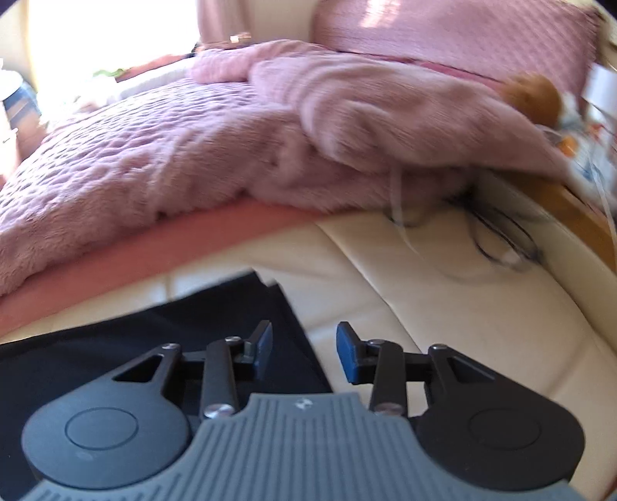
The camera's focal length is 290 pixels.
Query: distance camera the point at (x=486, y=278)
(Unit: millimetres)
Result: Roughly 285 millimetres
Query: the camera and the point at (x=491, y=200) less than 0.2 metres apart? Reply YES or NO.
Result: NO
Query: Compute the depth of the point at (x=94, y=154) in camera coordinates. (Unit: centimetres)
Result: Roughly 59.6 centimetres
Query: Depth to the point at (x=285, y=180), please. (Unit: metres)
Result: Roughly 0.352 metres
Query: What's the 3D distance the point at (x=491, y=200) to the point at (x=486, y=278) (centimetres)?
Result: Roughly 14.0 centimetres
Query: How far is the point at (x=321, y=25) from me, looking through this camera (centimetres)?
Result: Roughly 155.9 centimetres
